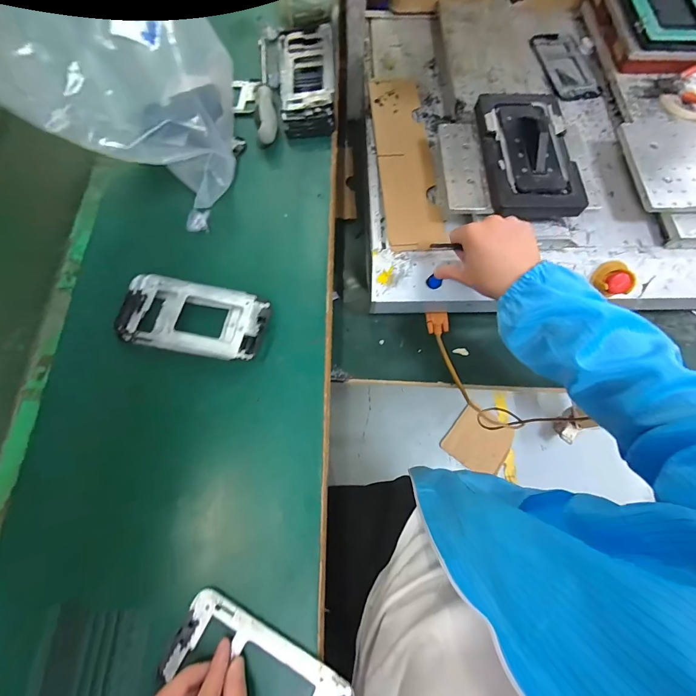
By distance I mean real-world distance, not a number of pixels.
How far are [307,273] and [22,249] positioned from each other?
0.485m

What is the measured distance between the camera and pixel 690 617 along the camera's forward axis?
0.510 feet

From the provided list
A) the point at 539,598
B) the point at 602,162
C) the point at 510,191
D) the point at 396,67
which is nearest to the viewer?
the point at 539,598

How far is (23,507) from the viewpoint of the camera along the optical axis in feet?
1.123

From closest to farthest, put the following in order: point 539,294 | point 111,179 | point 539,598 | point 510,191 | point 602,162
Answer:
point 539,598 → point 539,294 → point 510,191 → point 111,179 → point 602,162

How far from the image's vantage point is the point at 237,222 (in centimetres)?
44.7

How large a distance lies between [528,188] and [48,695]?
0.697 meters

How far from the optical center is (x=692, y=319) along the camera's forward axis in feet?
1.830

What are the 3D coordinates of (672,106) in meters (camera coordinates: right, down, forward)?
(0.498, -0.371, 0.517)

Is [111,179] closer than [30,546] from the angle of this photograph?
No

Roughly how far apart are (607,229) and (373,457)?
855 mm

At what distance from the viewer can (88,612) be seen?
1.003 ft

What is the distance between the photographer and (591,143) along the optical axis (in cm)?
53.1

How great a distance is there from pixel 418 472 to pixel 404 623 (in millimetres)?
245

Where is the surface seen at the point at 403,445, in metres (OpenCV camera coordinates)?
(0.182, 0.319, 1.106)

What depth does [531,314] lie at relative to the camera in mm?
332

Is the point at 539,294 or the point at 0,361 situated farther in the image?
the point at 0,361

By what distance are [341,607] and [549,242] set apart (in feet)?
1.892

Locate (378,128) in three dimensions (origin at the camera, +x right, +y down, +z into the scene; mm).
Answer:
(47, -346, 530)

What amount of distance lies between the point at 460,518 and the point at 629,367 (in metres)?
0.231

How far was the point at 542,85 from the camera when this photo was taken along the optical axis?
0.550 metres

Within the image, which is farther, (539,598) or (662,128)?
(662,128)

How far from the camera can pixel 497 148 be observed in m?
0.448
